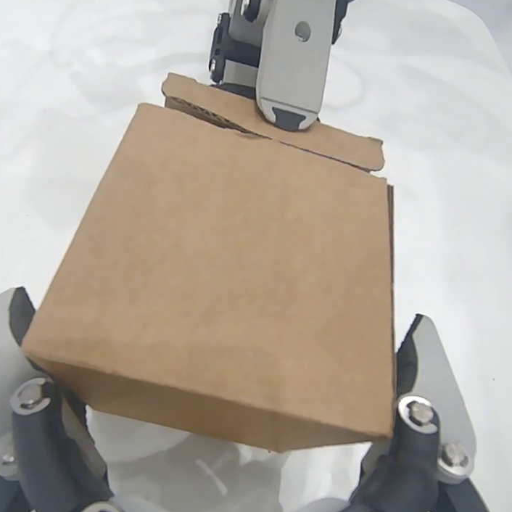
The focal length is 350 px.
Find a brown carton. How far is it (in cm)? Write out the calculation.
Pixel: (220, 294)
Edge pixels: (81, 223), (392, 324)
Apparent span = sqrt((392 - 81)**2 + (324 - 223)**2) = 327 px
Actual span ~ 8.1 cm
Distance = focal length * actual span / apparent span = 350 * 8.1 / 327 = 8.7 cm
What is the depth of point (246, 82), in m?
0.16
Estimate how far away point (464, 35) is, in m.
0.36
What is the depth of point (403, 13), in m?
0.35
